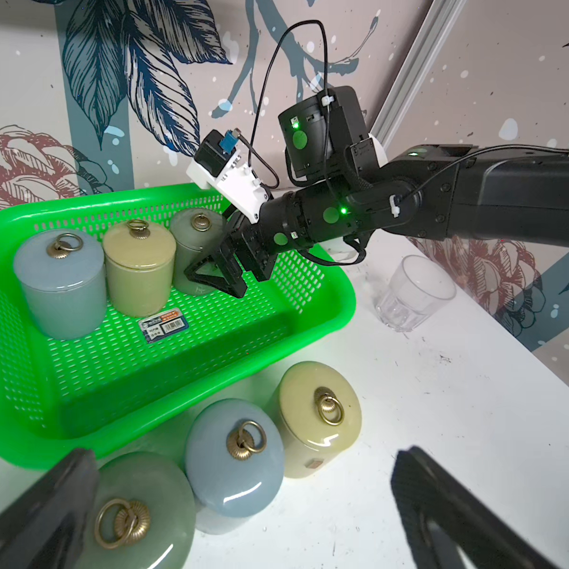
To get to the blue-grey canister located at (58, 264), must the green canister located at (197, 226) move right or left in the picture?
left
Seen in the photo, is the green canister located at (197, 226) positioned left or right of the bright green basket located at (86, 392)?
right
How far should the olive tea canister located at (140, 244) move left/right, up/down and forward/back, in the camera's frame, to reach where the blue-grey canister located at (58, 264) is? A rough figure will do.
0.06 m to the left, 0.02 m down, 0.04 m back
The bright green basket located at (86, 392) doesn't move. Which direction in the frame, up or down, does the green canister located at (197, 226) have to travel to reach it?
down
